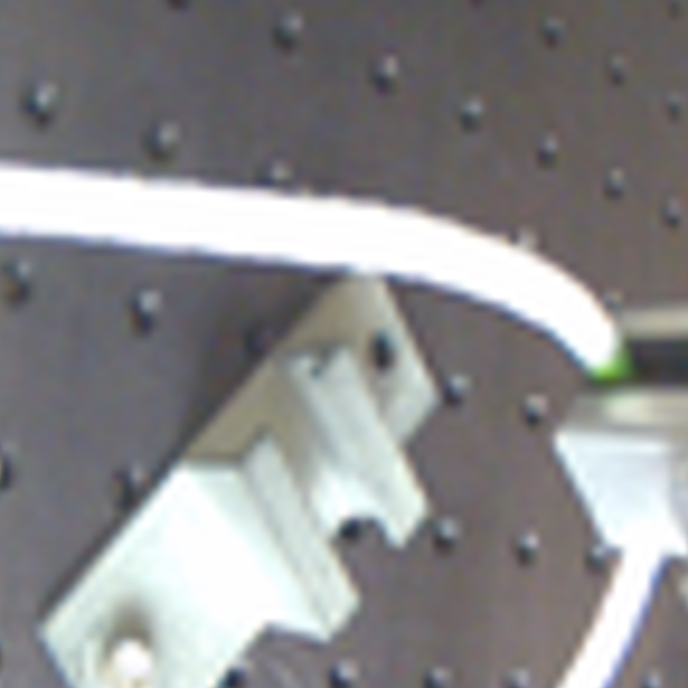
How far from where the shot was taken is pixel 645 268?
0.852 ft

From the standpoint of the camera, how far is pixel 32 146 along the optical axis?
0.17 m

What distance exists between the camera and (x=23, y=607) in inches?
6.59

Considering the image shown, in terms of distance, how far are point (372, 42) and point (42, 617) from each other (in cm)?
11.5

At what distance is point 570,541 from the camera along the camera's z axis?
239mm

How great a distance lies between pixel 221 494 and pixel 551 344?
100mm

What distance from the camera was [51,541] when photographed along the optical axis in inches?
6.73

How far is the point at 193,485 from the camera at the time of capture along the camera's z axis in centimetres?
18.0

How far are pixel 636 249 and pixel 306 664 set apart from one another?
0.13 meters

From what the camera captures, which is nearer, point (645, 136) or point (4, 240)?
point (4, 240)

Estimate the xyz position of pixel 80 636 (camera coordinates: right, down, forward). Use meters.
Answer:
(-0.047, 0.039, 0.170)

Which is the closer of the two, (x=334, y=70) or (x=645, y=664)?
(x=334, y=70)

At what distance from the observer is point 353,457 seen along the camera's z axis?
178 millimetres

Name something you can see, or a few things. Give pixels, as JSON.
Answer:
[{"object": "cable", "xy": [136, 202]}]

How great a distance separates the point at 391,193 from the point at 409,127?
0.01 m

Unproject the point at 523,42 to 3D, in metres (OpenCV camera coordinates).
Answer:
(0.044, -0.057, 0.241)

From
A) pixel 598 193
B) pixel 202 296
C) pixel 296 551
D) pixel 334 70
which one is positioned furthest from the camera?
pixel 598 193

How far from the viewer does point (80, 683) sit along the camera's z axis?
0.557 ft
